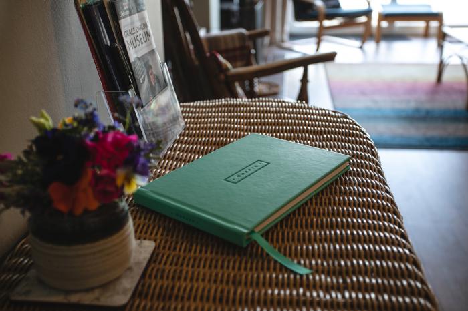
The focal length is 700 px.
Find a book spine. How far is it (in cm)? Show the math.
Location: (191, 216)
Edge pixels: (135, 193), (247, 241)
Size in pixels = sqrt((247 - 135)^2 + (241 - 193)^2) = 122 px
Physical size: about 14.6 cm
Distance = focal length * physical size / size in pixels = 700 * 14.6 / 122 = 83.8 cm
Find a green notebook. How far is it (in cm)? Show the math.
Location: (243, 186)
Edge pixels: (136, 202), (347, 164)
Size in pixels = sqrt((347 - 136)^2 + (202 - 164)^2) = 214 px
Physical size: about 27.2 cm
Distance = focal length * physical size / size in pixels = 700 * 27.2 / 214 = 89.0 cm
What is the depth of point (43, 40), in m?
0.923
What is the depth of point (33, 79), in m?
0.900
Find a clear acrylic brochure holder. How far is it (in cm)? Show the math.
Location: (148, 115)
Edge pixels: (96, 100), (184, 125)
Size in pixels = sqrt((184 - 96)^2 + (125 - 100)^2) = 91 px
Physical size: about 13.8 cm
Distance = focal length * physical size / size in pixels = 700 * 13.8 / 91 = 106.2 cm
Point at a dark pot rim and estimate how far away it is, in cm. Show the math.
Location: (79, 224)
Edge pixels: (29, 231), (128, 217)
Size in pixels = sqrt((128 - 29)^2 + (231 - 217)^2) = 100 px
Physical size: about 10.1 cm
Distance = focal length * physical size / size in pixels = 700 * 10.1 / 100 = 70.7 cm
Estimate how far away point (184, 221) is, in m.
0.843
